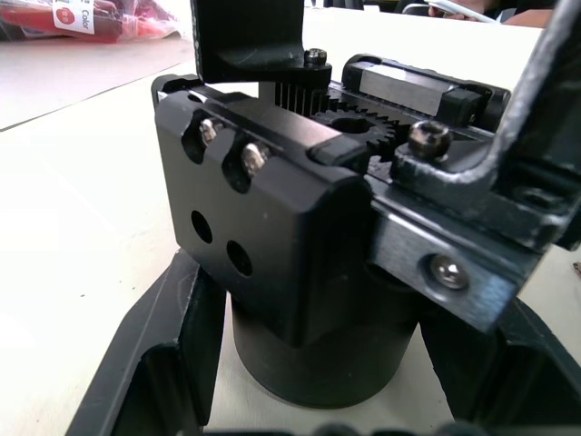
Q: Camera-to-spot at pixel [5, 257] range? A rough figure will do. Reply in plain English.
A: Looking through the camera, the spot at pixel [5, 257] is about 12 centimeters away.
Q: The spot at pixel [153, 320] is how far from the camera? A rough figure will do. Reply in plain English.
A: The spot at pixel [153, 320] appears at a camera distance of 6 centimeters.
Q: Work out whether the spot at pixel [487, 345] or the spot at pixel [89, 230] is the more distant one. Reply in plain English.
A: Between the spot at pixel [487, 345] and the spot at pixel [89, 230], the object deeper in the scene is the spot at pixel [89, 230].
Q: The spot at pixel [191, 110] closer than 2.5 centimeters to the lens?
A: No.
